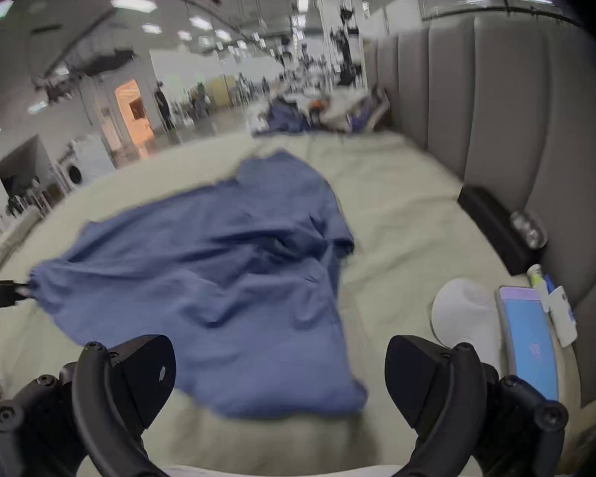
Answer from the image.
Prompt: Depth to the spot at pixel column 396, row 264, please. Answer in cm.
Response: 21.3 centimeters

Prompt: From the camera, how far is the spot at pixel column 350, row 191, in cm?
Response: 33.1 centimeters

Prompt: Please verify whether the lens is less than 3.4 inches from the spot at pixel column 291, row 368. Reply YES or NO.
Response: NO

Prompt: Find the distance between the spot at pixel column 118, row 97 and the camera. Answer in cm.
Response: 406.5 centimeters

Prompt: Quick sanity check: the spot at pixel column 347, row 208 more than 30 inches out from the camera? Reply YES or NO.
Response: NO

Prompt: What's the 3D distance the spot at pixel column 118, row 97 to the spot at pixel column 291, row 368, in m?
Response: 8.369 meters

